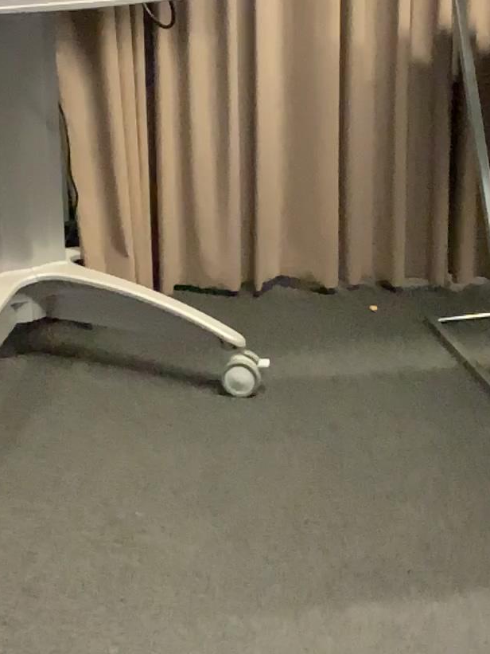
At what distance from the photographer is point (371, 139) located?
3680 millimetres

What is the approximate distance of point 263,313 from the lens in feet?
12.0

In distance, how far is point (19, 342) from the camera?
3.47 meters

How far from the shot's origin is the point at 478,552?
2.61 m

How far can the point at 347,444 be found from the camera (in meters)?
3.02

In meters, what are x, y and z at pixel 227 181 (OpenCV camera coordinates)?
(-0.05, -0.42, 3.67)

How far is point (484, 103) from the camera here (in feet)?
11.8

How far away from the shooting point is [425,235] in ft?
12.6

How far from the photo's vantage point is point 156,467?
2922mm

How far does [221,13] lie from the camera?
3.46 m

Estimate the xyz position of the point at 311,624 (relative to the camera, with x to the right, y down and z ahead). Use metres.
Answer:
(0.12, 0.54, 2.42)
